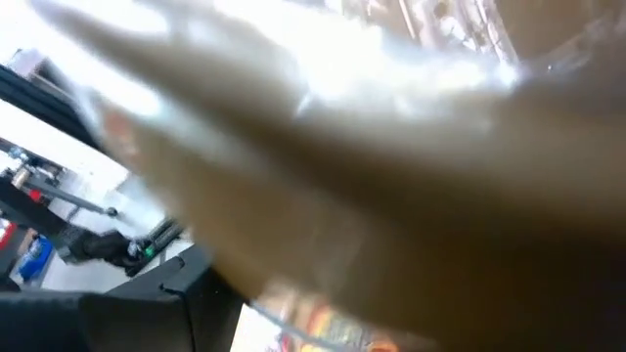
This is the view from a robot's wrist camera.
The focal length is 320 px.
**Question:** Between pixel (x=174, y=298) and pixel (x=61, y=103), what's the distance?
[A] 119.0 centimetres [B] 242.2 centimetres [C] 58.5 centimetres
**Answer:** C

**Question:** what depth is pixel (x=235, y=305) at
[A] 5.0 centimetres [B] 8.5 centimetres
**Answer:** B

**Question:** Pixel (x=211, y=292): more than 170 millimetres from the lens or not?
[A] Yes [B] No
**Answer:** B

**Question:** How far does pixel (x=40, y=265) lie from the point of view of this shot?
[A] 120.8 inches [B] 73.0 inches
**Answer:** A

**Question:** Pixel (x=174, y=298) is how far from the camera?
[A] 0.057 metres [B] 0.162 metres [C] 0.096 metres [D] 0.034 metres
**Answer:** A

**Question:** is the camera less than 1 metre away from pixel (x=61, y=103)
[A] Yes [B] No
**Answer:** A

